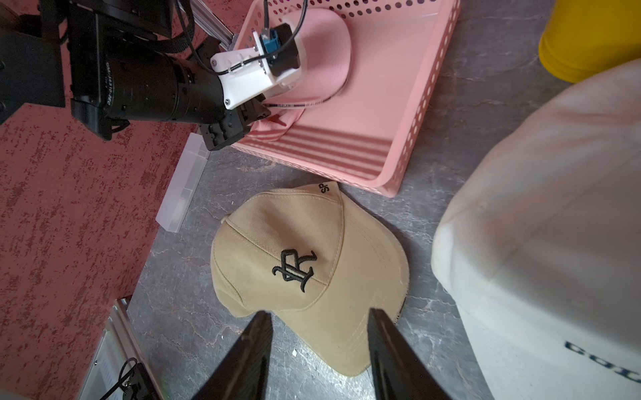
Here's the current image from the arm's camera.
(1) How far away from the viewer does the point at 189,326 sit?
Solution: I'd estimate 413 millimeters.
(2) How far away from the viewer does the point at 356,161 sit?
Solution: I'd estimate 306 millimeters.
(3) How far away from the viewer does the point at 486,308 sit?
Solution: I'd estimate 167 millimeters.
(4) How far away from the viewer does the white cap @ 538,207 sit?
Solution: I'd estimate 121 millimeters.
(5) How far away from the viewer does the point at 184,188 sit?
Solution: I'd estimate 493 millimeters.
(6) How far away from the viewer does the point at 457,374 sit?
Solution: I'd estimate 203 millimeters.
